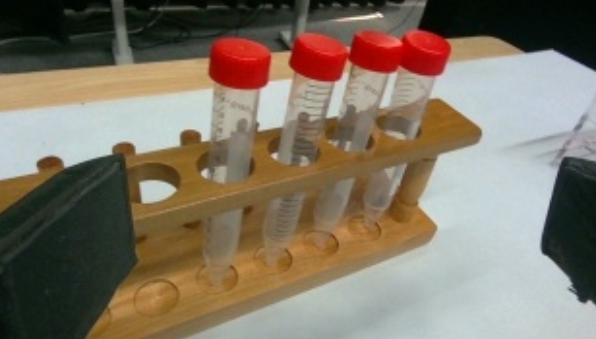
Operator: Find the depth of the wooden rack @ 178,243. Report lengths in m. Round it. Reply in plain English.
Robot: From the lens, the wooden rack @ 178,243 is about 0.22 metres away.
Operator: distance camera the spot at pixel 219,163
Report lengths in m. Round it. Reply in plain English.
Robot: Measured from the camera, the spot at pixel 219,163 is 0.16 metres away.
Operator: I'd like to know the distance between the spot at pixel 595,10 and the spot at pixel 219,163. Report lengths in m. Round it. Reply in plain English.
Robot: The segment joining the spot at pixel 595,10 and the spot at pixel 219,163 has a length of 1.20 metres.
Operator: What's the z-distance of the spot at pixel 178,328 from the camera? Report lengths in m. Round it. Reply in plain English.
Robot: The estimated depth of the spot at pixel 178,328 from the camera is 0.19 metres.
Operator: Along the viewing direction, how far away is the spot at pixel 595,10? Report lengths in m. Round it. Reply in plain English.
Robot: The estimated depth of the spot at pixel 595,10 from the camera is 1.00 metres.
Operator: How far into the scene is the spot at pixel 144,212, counting from the camera? Report lengths in m. Round it. Reply in plain English.
Robot: The spot at pixel 144,212 sits 0.14 metres from the camera.
Operator: I want to know how far the spot at pixel 515,128 is from the wooden rack @ 178,243. Report lengths in m. Round it. Reply in plain English.
Robot: Measured point to point, the spot at pixel 515,128 and the wooden rack @ 178,243 are 0.33 metres apart.
